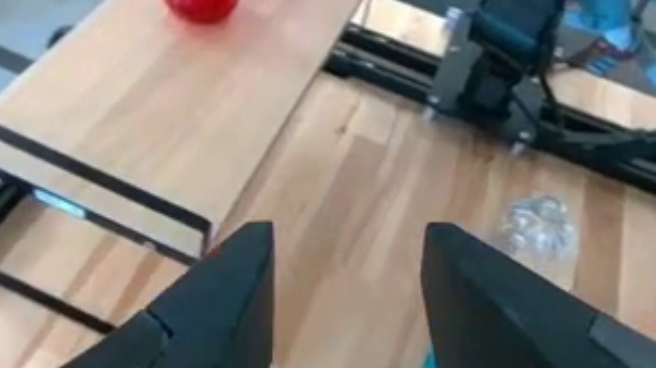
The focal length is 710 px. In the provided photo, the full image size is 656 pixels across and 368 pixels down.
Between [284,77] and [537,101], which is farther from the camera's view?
[537,101]

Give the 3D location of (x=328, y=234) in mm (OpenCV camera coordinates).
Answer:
(-1, 47, 679)

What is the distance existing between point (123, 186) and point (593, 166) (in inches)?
22.48

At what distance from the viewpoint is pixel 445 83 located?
82.4 cm

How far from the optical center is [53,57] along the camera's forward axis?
544mm

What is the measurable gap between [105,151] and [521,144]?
1.608 ft

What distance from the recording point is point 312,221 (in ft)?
2.254

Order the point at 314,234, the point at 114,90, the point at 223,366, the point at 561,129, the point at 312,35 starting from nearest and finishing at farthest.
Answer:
1. the point at 223,366
2. the point at 114,90
3. the point at 312,35
4. the point at 314,234
5. the point at 561,129

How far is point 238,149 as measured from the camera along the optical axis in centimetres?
52.5

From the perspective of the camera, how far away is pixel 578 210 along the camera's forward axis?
2.539ft

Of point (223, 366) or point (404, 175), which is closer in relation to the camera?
point (223, 366)

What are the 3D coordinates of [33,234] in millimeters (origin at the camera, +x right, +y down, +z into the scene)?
(-257, 44, 608)

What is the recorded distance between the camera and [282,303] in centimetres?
62.0

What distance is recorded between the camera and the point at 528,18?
0.698m

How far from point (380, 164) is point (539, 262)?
0.610 ft

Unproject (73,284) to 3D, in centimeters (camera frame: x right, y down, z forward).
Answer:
(-21.3, 8.3, 58.6)

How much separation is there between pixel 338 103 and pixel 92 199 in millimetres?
396

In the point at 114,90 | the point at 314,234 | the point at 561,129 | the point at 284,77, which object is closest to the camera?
the point at 114,90

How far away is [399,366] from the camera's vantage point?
1.986 feet

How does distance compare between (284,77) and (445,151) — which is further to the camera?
(445,151)

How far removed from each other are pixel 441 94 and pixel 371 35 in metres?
0.122

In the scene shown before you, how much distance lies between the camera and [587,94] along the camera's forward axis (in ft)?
2.976

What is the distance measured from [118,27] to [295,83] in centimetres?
15.8
